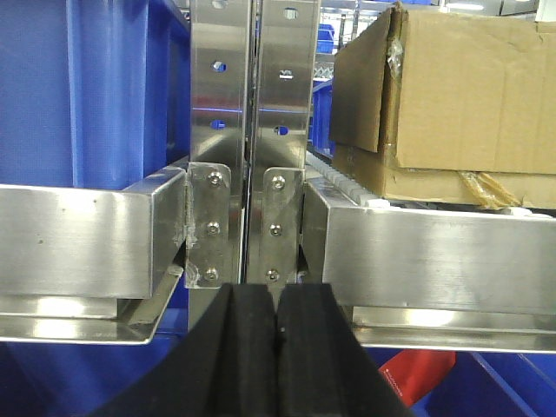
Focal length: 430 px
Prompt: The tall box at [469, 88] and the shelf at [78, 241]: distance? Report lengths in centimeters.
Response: 37.1

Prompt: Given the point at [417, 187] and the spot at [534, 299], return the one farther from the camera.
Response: point at [417, 187]

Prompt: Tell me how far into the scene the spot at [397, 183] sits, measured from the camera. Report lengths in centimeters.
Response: 35.8

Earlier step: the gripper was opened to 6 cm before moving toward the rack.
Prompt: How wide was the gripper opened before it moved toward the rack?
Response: It was opened to 6 cm.

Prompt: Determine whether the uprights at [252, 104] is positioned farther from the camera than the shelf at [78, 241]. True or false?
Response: true

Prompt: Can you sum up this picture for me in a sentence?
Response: A close view of a metal frame with upright posts and horizontal beams, holding a cardboard box on one side and something large and blue on the other, with a dark gripper at the bottom.

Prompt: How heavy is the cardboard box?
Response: Can't tell from a photo

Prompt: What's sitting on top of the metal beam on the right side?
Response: A brown cardboard box

